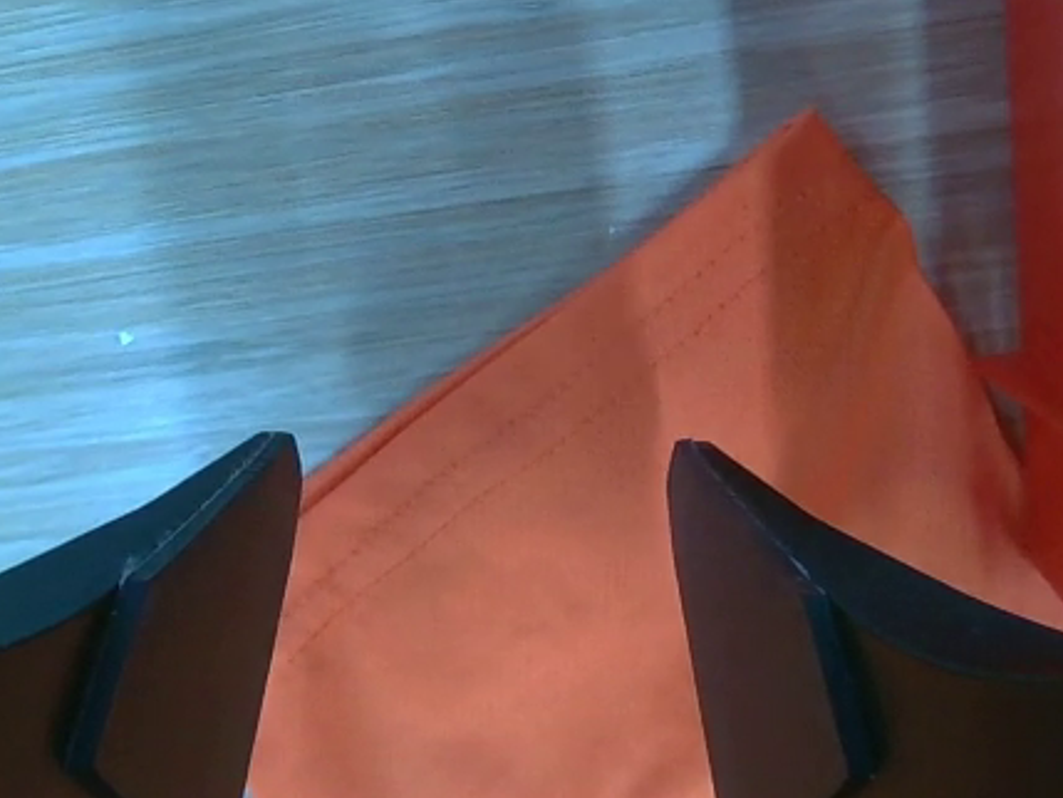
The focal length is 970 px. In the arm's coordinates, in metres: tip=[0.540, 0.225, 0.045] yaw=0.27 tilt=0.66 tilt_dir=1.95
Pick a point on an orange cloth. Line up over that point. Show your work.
Orange cloth: at (481, 752)
Going straight down, the gripper lands at: (487, 420)
Offset right in the image ~ -0.001 m
Offset up in the image ~ -0.068 m
Image right, in the arm's axes = (cos(yaw), sin(yaw)) = (cos(0.27), sin(0.27)) = (0.964, 0.267)
Image up, in the arm's axes = (-sin(yaw), cos(yaw)) = (-0.267, 0.964)
Move = offset right * image right + offset up * image up = -0.001 * (0.964, 0.267) + (-0.068) * (-0.267, 0.964) = (0.017, -0.066) m
Goal = tip + move = (0.540, 0.225) + (0.017, -0.066) = (0.557, 0.159) m
Distance to move = sqrt(0.017**2 + (-0.066)**2) = 0.068 m
Lined up before the move (within 0.02 m)? 0.068 >= 0.02, so no
